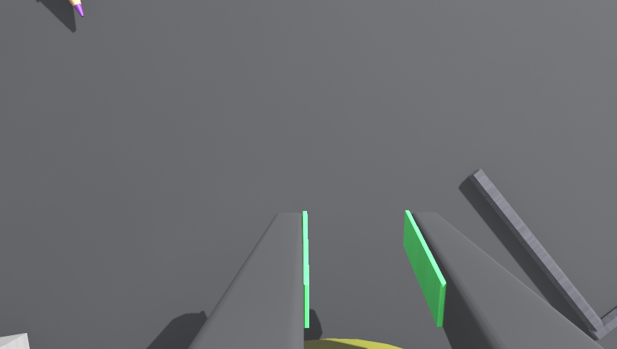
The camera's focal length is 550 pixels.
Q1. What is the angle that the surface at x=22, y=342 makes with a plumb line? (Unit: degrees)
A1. 0 deg

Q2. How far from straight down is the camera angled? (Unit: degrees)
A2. 1 deg

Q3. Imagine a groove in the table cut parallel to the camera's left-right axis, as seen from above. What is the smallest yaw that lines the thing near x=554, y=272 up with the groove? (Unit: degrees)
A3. 52 deg

